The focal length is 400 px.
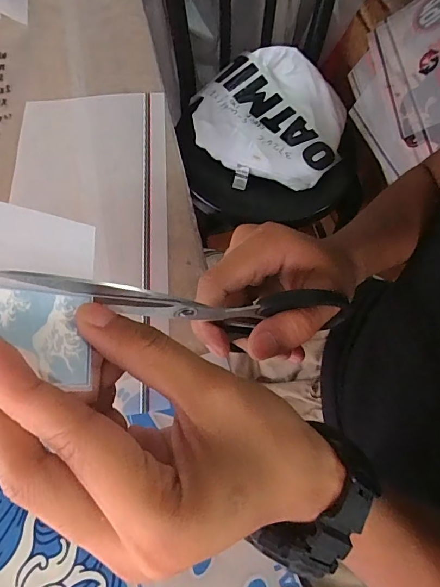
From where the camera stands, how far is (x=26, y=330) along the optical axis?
0.146 m

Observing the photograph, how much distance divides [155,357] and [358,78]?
86.1 cm

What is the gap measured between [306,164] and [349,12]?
35.3 cm

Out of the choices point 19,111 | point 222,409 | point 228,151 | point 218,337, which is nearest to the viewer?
point 222,409

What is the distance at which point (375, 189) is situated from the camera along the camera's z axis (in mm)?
895

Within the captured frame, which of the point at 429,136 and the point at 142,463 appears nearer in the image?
the point at 142,463

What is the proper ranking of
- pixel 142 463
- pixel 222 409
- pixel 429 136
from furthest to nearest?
pixel 429 136
pixel 222 409
pixel 142 463

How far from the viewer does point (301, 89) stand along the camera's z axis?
0.850 m

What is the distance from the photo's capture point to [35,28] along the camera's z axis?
0.436 m

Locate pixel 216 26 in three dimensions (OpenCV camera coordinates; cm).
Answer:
(-0.7, -55.2, 83.4)

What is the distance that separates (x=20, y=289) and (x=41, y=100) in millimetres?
322

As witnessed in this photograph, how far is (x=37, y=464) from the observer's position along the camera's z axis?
130mm

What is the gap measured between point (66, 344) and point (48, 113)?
0.315 meters

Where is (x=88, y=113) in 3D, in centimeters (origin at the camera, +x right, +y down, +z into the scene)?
(-12.5, -17.1, 38.3)

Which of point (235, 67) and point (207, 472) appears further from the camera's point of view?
point (235, 67)

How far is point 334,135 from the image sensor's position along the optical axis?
2.767 ft

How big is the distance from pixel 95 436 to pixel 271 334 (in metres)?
0.105

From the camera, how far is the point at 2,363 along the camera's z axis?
5.03 inches

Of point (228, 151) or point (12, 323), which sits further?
point (228, 151)

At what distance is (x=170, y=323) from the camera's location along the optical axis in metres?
0.301

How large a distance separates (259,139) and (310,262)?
0.620m

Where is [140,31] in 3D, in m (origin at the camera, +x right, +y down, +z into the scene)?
(-0.086, -0.282, 0.436)

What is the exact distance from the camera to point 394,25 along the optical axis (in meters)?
0.739
